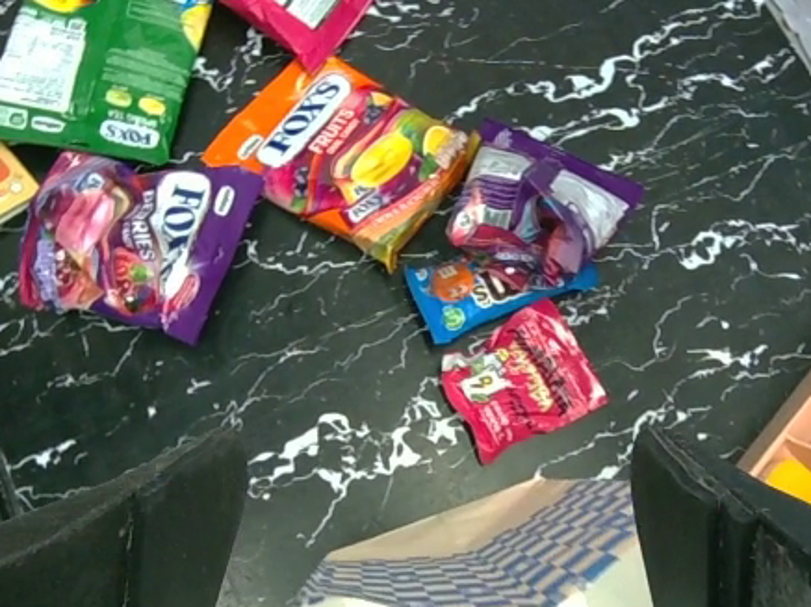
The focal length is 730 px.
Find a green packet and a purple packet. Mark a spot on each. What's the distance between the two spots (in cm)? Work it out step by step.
Green packet: pixel (101, 51), depth ≈ 53.5 cm
Purple packet: pixel (127, 245), depth ≈ 49.0 cm
Gap across the image ≈ 15.8 cm
Depth gap = 53.5 - 49.0 = 4.5 cm
Total distance = √(gap across the image² + depth gap²) = √(15.8² + 4.5²) = 16.4 cm
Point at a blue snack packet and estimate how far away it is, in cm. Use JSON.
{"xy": [461, 296], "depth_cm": 51.8}
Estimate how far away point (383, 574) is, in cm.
31.0
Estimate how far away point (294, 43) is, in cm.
55.9
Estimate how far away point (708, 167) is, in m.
0.597
